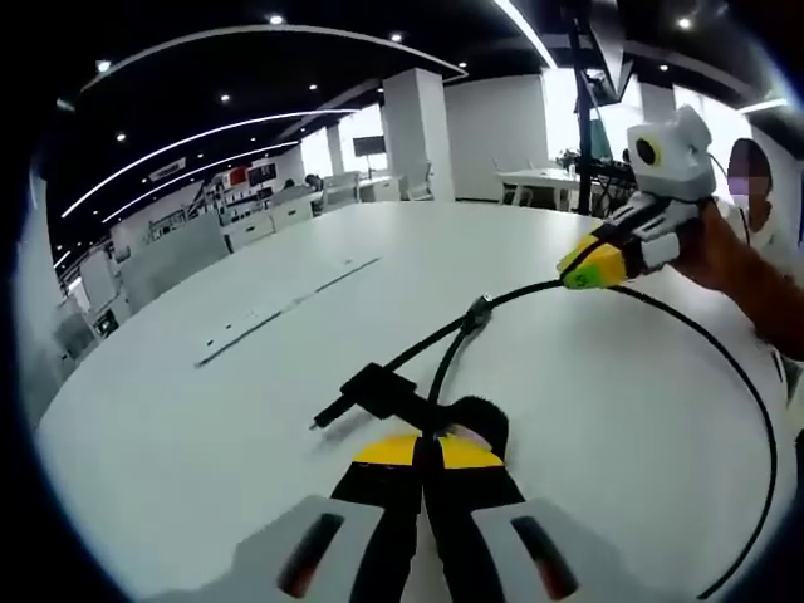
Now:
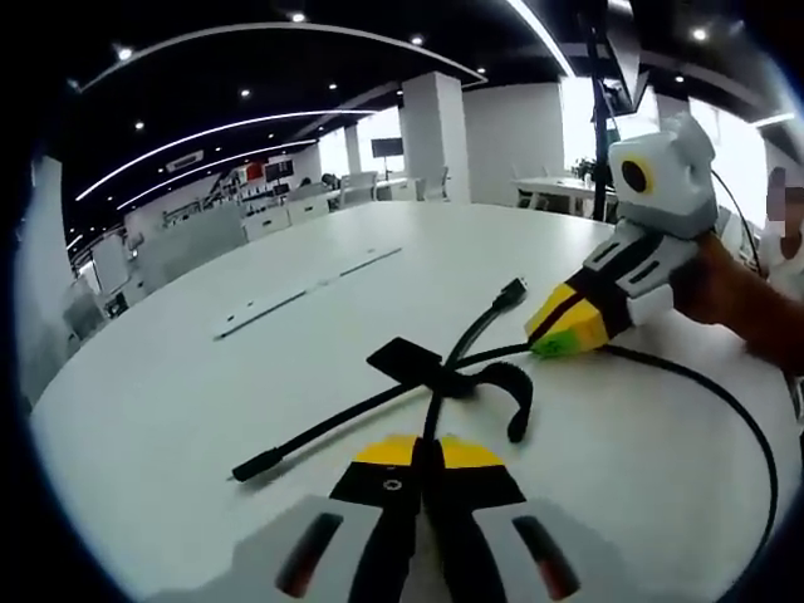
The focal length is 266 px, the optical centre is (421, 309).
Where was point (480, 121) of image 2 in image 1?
[462, 115]
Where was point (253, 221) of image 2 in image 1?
[237, 228]
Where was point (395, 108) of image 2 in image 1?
[376, 106]
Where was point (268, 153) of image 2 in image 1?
[250, 157]
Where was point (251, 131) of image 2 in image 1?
[233, 135]
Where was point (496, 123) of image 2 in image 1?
[478, 117]
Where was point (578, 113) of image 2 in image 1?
[561, 105]
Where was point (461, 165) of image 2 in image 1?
[444, 160]
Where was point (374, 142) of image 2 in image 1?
[356, 141]
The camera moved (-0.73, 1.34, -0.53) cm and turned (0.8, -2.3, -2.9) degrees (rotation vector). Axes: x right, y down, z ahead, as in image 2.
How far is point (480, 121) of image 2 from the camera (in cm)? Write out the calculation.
Same point in image 1: (462, 115)
Lens distortion: too large to triangulate
Depth ~ 421.7 cm
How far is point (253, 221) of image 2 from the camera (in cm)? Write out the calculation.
Same point in image 1: (237, 228)
Lens distortion: too large to triangulate
Depth ~ 178.5 cm
